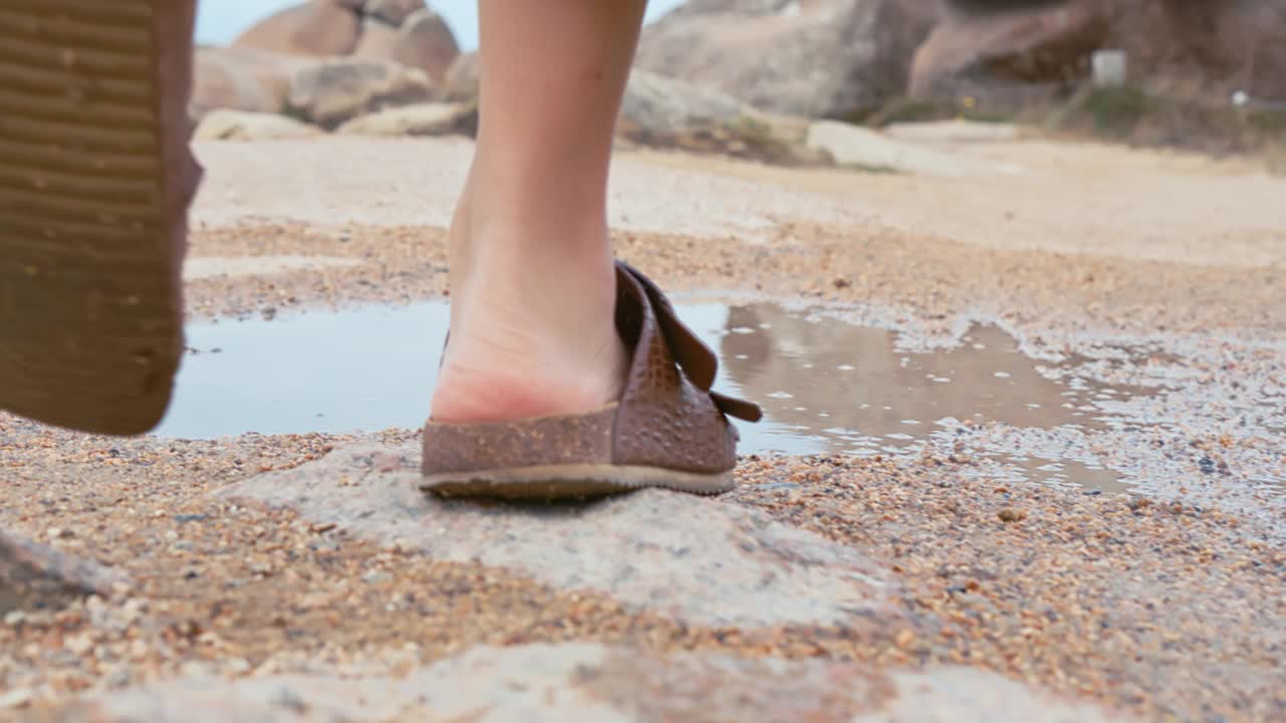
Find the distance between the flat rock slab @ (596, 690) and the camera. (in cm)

The camera is 71.9 centimeters from the flat rock slab @ (596, 690).

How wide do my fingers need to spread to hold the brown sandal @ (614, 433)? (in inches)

Roughly 3.7 inches.

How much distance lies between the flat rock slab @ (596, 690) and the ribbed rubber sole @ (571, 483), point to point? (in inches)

Best guess: 6.7 inches.

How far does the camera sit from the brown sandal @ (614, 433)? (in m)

About 0.889 meters.

